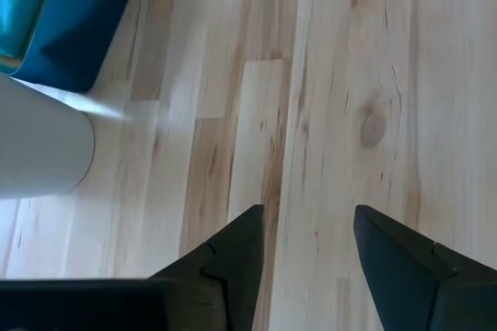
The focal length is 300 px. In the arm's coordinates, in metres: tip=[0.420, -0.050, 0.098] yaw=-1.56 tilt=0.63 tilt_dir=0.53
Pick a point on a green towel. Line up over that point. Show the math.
Green towel: at (7, 19)
Where the gripper would land: (355, 222)
Error right in the picture ≈ -0.287 m
Error up in the picture ≈ 0.181 m
Picture right, in the arm's axes = (cos(yaw), sin(yaw)) = (cos(-1.56), sin(-1.56)) = (0.011, -1.000)
Picture up, in the arm's axes = (-sin(yaw), cos(yaw)) = (1.000, 0.011)
Move = error right · picture right + error up · picture up = -0.287 · (0.011, -1.000) + 0.181 · (1.000, 0.011) = (0.178, 0.289) m
Target = tip + move = (0.420, -0.050) + (0.178, 0.289) = (0.598, 0.239) m
Length of the move = √(0.178² + 0.289²) = 0.339 m
Lined up before moving (within 0.02 m)? 0.339 ≥ 0.02, so no
